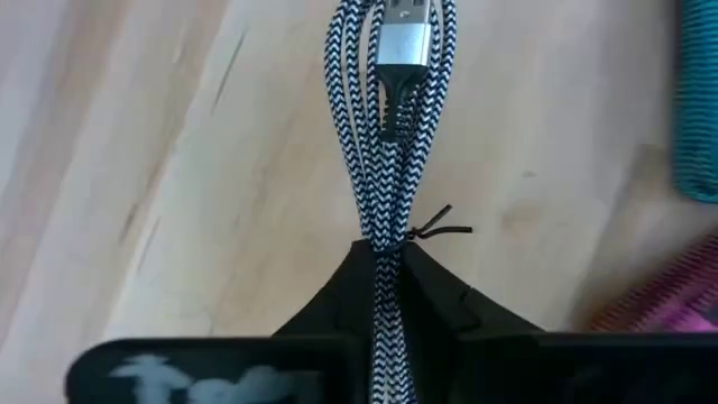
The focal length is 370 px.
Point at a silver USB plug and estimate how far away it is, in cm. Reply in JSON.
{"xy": [405, 34], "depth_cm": 10.2}
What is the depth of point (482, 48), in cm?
14.5
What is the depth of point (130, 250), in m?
0.157
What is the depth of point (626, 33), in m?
0.140
